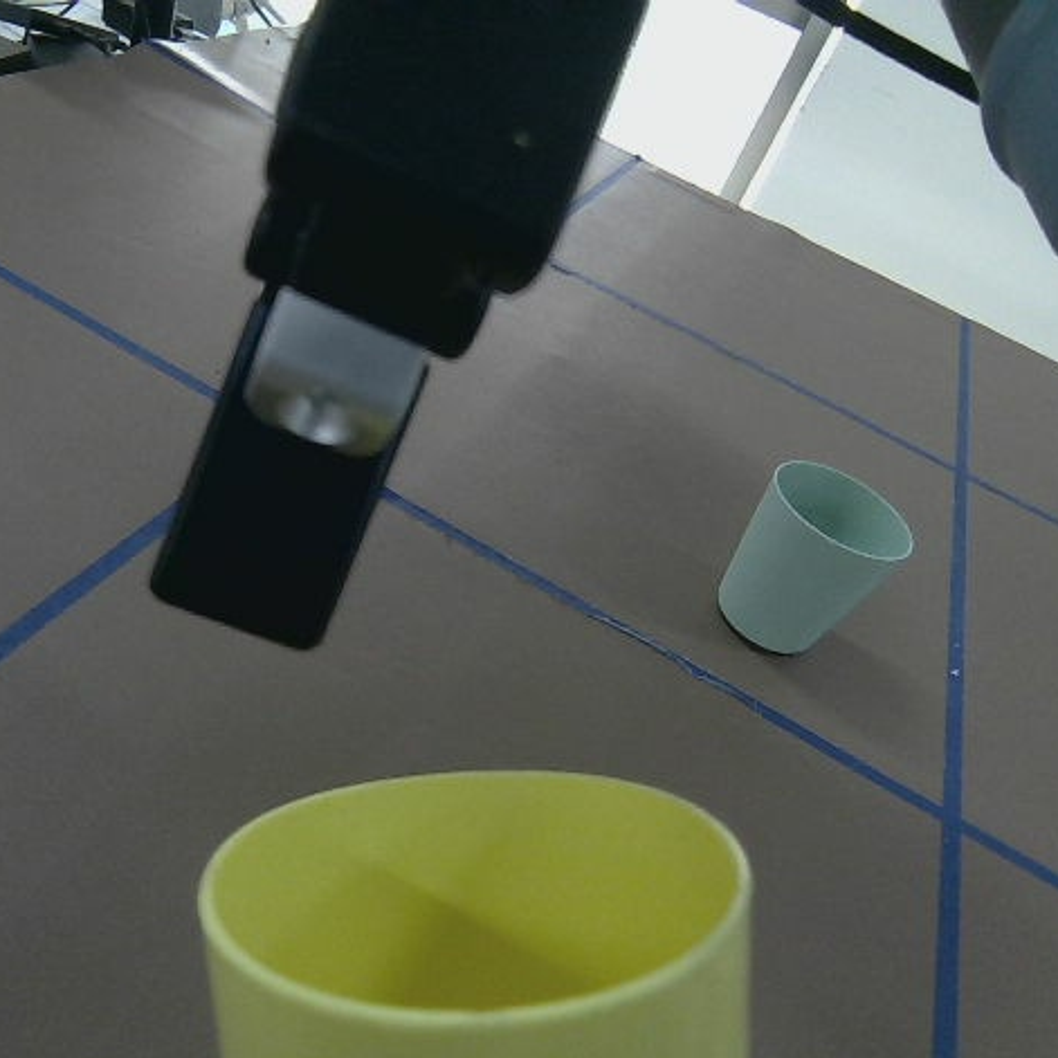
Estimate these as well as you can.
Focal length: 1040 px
the yellow cup at (x=472, y=922) camera depth: 161mm.
real length of the green cup at (x=825, y=540): 104mm.
the green cup at (x=825, y=540) ↔ the yellow cup at (x=472, y=922) distance: 412mm.
the green cup at (x=825, y=540) width (real): 69mm.
